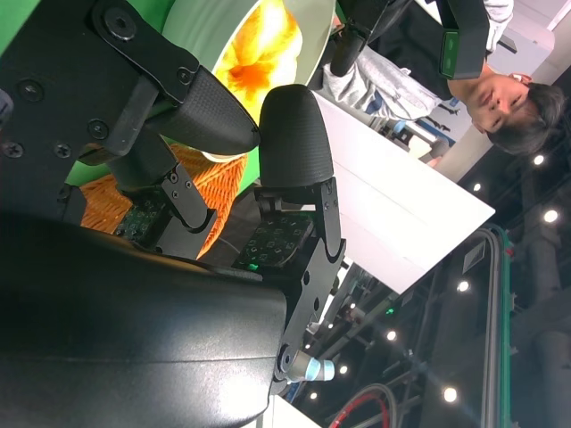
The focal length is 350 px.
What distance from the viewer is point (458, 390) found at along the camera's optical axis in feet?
11.714

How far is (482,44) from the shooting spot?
0.369 m

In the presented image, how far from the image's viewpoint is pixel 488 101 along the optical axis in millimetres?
863

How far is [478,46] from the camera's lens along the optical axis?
1.215 ft

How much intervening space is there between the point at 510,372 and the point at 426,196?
195.5 cm

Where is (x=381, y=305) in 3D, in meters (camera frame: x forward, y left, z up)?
(5.376, -1.415, -1.436)

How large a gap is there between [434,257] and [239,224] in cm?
223.9

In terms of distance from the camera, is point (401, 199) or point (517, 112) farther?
point (401, 199)

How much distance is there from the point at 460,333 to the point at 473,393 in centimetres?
79.7

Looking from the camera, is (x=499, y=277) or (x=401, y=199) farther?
(x=499, y=277)

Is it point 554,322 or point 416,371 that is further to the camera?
point 416,371

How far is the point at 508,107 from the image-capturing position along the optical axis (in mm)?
849

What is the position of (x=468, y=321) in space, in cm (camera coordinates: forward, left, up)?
(407.8, -211.9, -128.8)

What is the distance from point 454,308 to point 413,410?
1338 mm

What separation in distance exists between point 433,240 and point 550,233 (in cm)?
248.2

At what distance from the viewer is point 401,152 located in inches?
104.41

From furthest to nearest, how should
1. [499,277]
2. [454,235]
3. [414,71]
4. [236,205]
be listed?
[499,277]
[454,235]
[236,205]
[414,71]

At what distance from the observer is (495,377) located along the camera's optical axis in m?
3.085

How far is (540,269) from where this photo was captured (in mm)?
3835

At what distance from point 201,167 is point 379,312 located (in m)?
5.467

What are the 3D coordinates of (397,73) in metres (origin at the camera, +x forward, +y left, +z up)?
(1.024, -0.318, 0.416)

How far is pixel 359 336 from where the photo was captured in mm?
5547

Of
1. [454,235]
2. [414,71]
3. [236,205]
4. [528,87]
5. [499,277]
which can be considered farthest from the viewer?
[499,277]
